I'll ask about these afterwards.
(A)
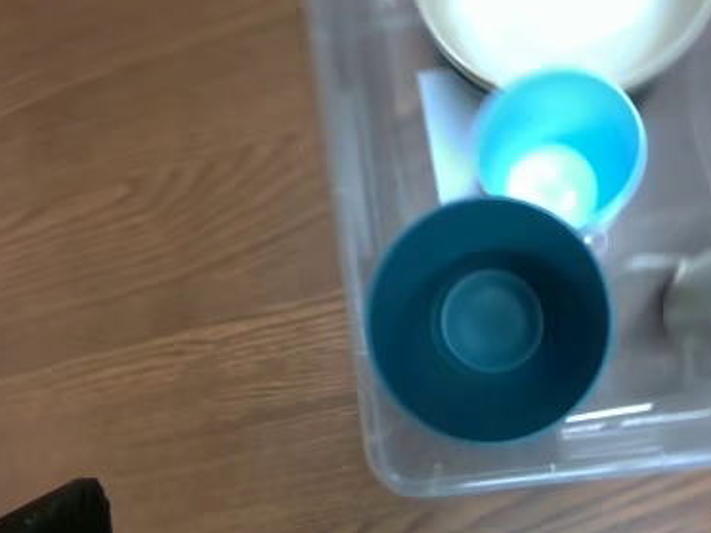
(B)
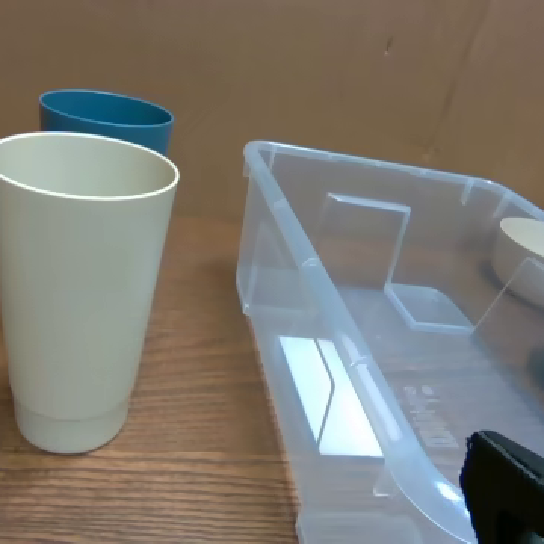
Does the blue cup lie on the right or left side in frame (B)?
left
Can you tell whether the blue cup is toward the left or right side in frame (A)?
right
